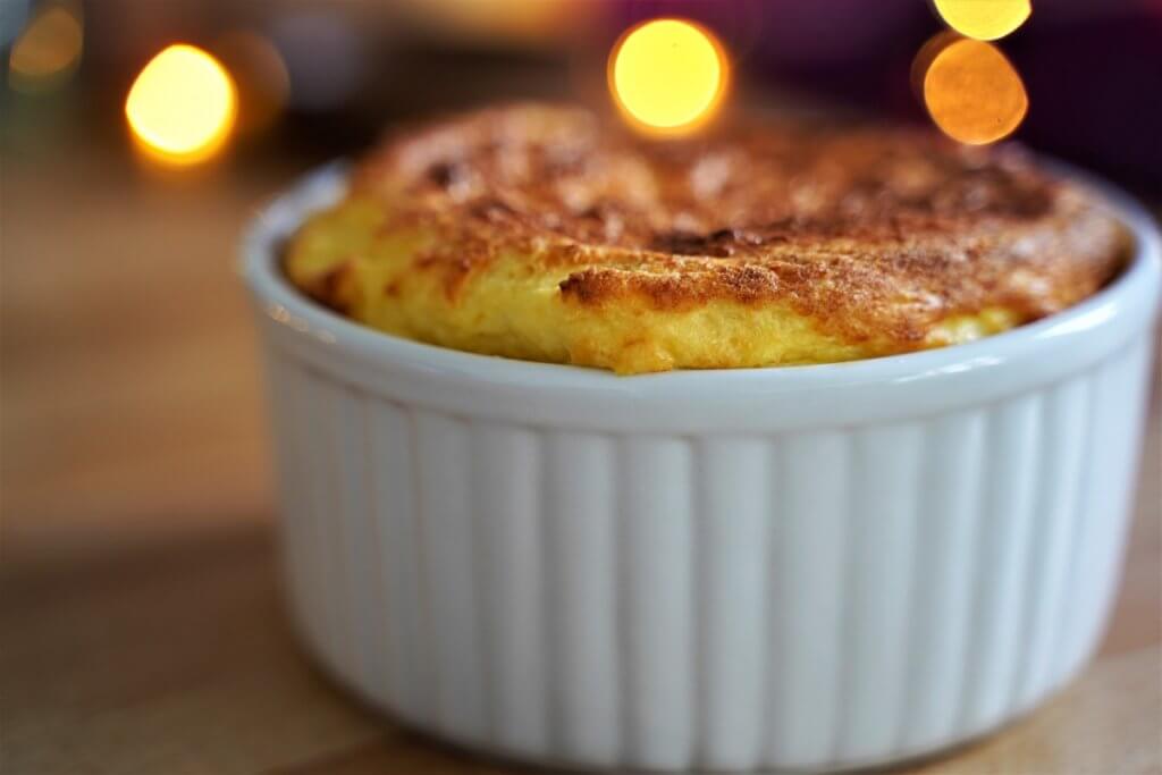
- what is distance of the golden brown crust at pixel (x=740, y=222) to the camera
- Roughly 0.219 m.
